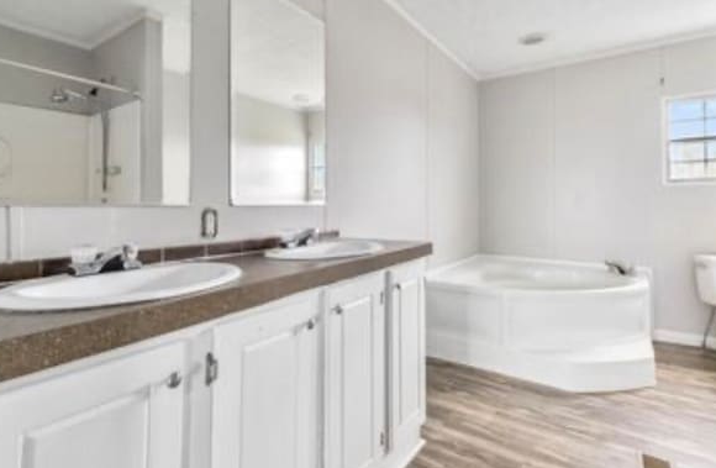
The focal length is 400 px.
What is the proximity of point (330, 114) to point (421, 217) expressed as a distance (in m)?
1.31

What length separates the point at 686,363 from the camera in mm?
3009

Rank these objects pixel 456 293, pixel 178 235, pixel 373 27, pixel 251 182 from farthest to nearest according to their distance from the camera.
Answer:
1. pixel 456 293
2. pixel 373 27
3. pixel 251 182
4. pixel 178 235

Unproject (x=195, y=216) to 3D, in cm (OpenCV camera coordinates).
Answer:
(-61, -7, 152)

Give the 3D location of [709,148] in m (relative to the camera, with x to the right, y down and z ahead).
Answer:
(2.94, -0.71, 3.36)

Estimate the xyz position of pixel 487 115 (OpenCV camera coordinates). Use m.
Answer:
(1.41, -1.30, 4.40)

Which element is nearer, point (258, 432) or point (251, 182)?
point (258, 432)

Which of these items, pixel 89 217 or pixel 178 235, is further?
pixel 178 235

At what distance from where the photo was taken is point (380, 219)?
2679 millimetres

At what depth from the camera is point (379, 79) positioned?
2.66 m

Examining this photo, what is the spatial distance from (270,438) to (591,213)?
3735 millimetres

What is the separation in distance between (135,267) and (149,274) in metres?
0.05

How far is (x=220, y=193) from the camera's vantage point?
5.34 feet

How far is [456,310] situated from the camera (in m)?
3.12

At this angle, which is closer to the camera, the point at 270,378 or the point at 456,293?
the point at 270,378

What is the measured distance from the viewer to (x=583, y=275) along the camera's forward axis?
3.62 m

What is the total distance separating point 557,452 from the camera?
1.93 m

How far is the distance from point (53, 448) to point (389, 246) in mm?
1401

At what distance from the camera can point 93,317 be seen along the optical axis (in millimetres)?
694

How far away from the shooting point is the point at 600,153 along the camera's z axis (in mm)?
3743

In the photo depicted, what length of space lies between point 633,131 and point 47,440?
437 centimetres

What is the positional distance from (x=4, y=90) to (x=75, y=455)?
0.97 m

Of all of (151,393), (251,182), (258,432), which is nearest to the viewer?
(151,393)
